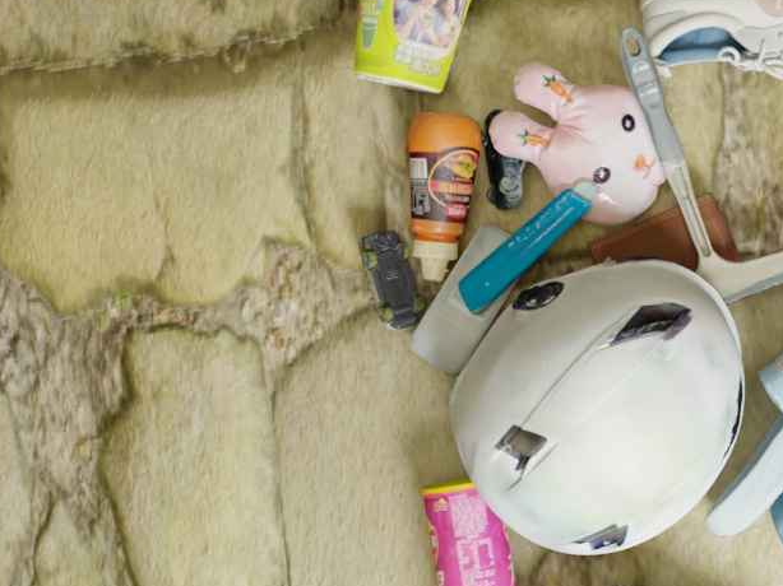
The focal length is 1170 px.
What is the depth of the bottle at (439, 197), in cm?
104.3
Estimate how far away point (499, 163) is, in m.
1.029
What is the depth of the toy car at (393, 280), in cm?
105.2
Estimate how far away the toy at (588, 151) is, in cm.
101.9
